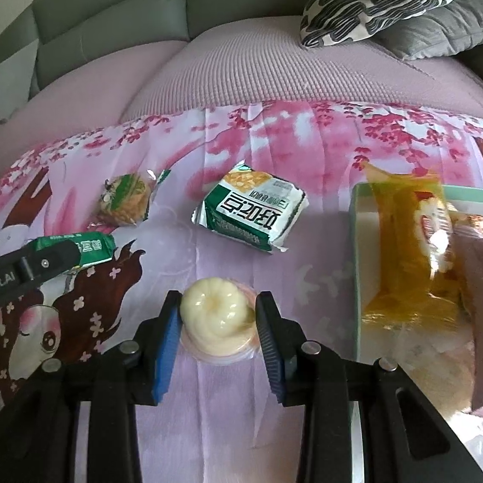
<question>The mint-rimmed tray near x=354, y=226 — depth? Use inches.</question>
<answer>5.8 inches</answer>
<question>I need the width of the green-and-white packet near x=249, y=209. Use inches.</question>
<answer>2.5 inches</answer>
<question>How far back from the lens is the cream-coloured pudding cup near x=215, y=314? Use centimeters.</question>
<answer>10.6 centimeters</answer>
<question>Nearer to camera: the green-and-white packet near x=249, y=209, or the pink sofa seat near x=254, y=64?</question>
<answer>the green-and-white packet</answer>
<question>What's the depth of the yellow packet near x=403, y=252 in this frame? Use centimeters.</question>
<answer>11.2 centimeters</answer>
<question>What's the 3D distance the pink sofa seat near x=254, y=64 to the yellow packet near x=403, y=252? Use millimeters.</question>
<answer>366 millimeters</answer>
